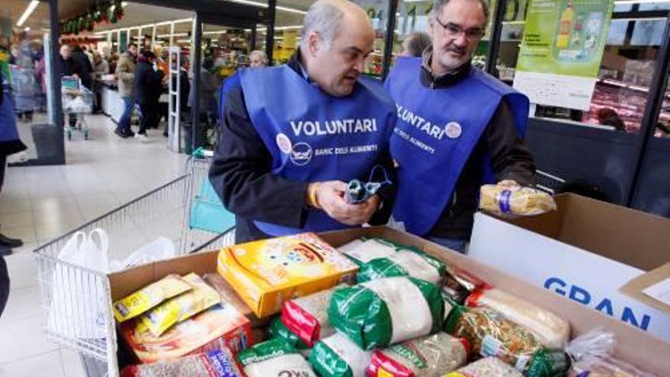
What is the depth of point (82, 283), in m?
1.124
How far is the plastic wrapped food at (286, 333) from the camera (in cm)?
83.2
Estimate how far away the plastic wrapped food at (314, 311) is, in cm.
82.3
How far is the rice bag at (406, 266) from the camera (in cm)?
98.0
